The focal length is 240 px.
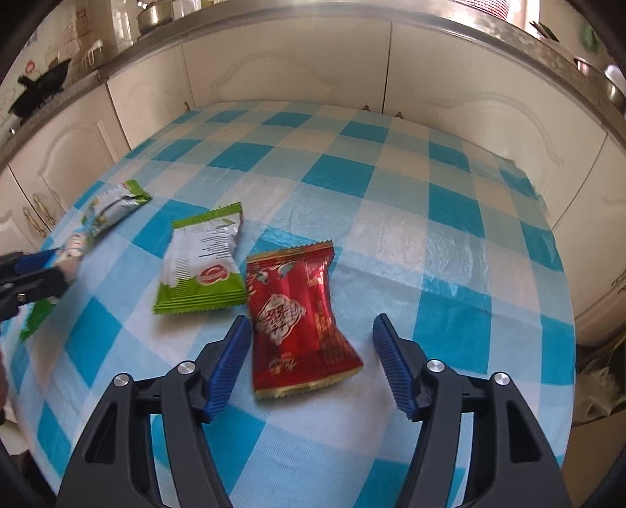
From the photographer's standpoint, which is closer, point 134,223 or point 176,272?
point 176,272

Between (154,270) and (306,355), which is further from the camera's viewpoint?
(154,270)

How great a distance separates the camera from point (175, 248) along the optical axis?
13.5cm

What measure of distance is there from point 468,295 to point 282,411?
0.133m

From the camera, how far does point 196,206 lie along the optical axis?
185mm

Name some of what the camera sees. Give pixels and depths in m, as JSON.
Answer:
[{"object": "red foil snack wrapper", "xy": [297, 312], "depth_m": 0.113}, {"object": "green-and-white crimped snack packet", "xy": [204, 262], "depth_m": 0.125}]

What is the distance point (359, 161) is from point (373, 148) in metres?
0.038

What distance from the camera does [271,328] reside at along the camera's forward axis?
0.360 ft

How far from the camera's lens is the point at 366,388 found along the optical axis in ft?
0.347

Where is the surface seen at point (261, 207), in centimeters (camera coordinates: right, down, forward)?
(-4.2, -4.0, 18.2)

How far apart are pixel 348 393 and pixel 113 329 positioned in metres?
0.155

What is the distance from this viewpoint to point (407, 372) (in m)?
0.072

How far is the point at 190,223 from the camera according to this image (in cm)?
16.0

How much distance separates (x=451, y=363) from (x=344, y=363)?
0.065 meters

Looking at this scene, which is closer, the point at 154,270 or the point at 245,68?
the point at 154,270

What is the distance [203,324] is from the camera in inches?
4.90

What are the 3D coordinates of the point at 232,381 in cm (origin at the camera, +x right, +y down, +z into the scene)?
(-3.3, 5.0, 8.5)

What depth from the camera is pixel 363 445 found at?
0.087 meters
